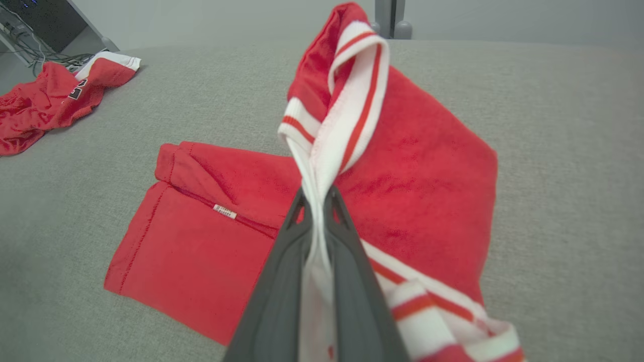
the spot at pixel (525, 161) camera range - 0.19 meters.
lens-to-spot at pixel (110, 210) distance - 0.24 meters.
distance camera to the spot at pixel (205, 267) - 0.19 meters.
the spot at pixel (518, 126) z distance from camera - 0.21 meters.
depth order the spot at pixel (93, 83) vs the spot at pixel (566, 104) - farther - The spot at pixel (93, 83).
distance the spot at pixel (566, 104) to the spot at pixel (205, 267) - 0.35 meters.
